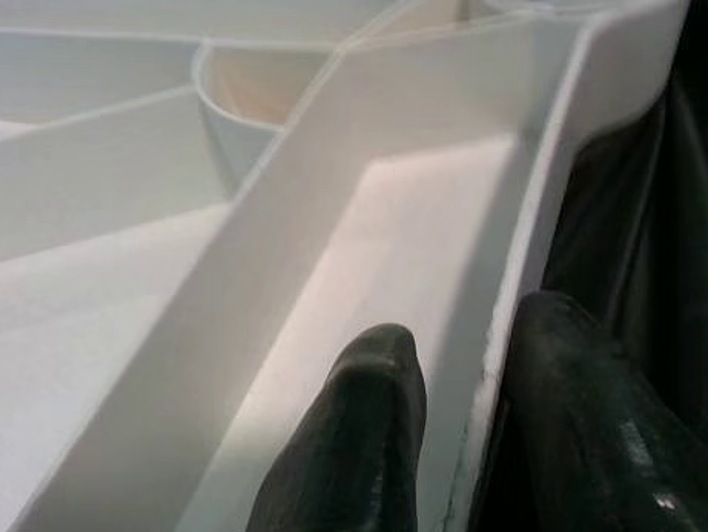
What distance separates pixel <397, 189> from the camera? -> About 17.7 cm.
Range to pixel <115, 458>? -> Approximately 10.9 cm.
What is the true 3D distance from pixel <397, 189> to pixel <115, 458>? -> ~10.2 cm
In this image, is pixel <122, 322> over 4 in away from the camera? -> Yes
